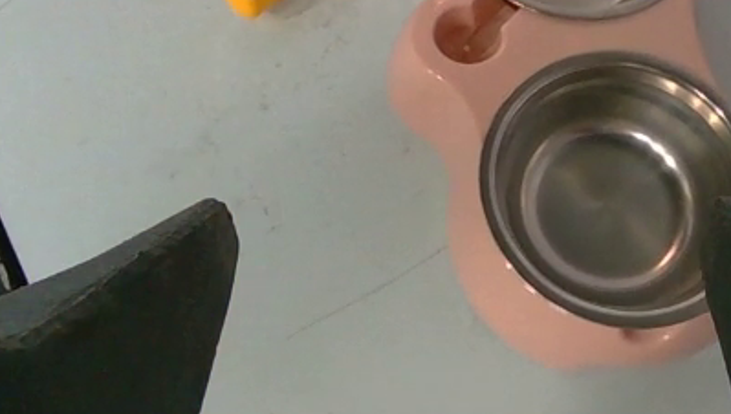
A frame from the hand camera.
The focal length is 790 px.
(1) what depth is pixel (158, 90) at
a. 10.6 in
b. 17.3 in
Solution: b. 17.3 in
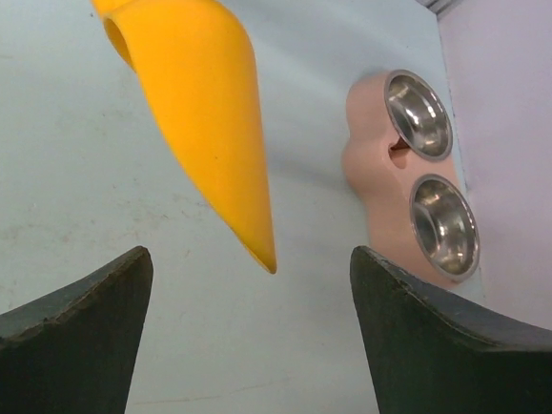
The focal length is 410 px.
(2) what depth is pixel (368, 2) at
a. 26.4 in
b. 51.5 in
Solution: a. 26.4 in
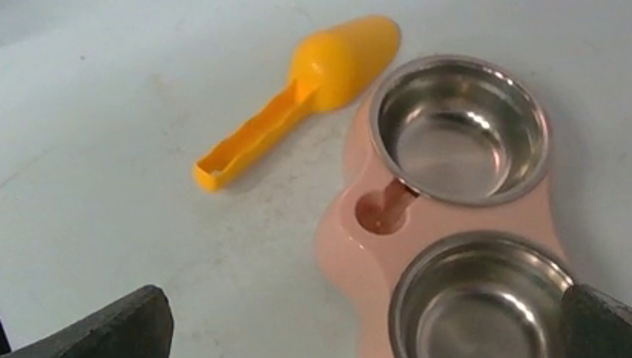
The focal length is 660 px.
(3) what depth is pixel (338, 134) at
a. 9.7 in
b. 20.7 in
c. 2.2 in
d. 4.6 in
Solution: b. 20.7 in
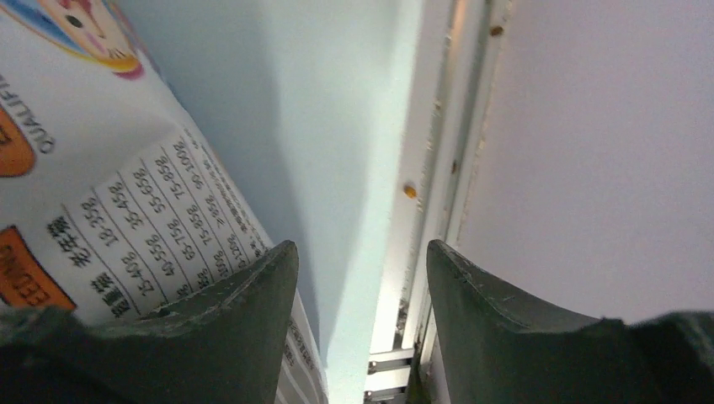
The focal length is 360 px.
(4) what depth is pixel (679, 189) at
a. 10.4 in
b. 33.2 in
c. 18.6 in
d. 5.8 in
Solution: d. 5.8 in
